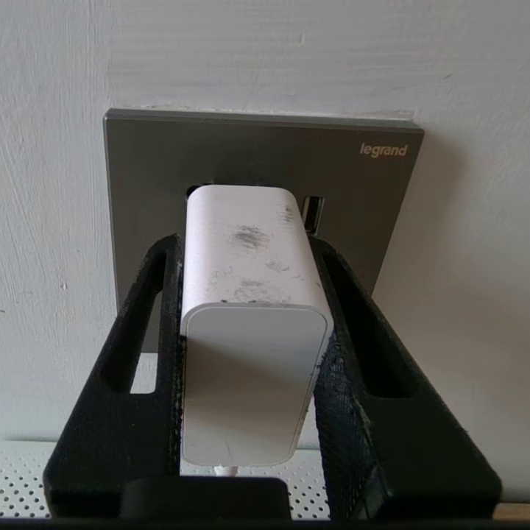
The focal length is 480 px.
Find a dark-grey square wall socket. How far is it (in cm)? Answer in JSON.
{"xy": [341, 160], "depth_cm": 12.7}
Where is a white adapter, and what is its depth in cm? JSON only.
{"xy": [256, 324], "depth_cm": 9.2}
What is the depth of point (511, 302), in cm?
16.6
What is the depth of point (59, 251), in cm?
15.7
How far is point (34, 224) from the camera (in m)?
0.151
